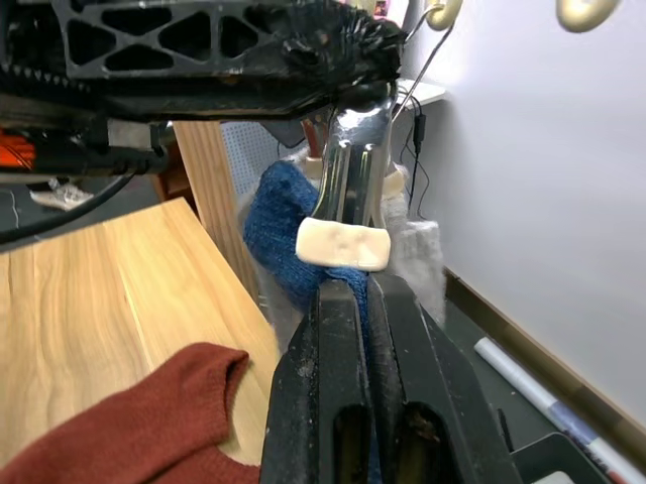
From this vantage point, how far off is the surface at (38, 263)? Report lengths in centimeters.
43.6 cm.
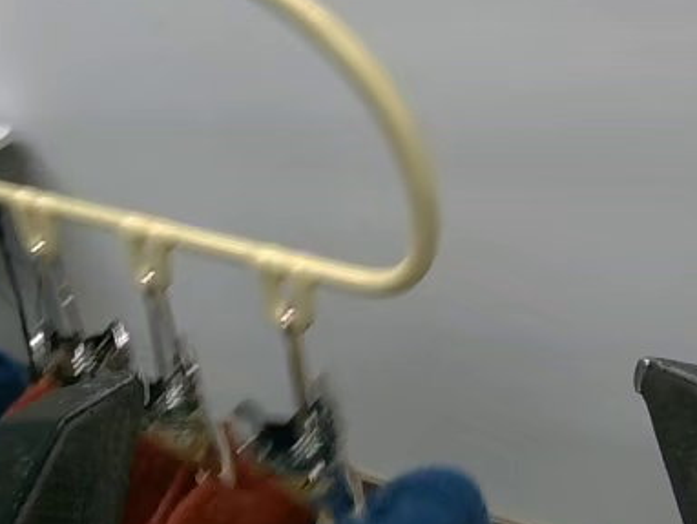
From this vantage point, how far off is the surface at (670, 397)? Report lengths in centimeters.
9.6 cm.
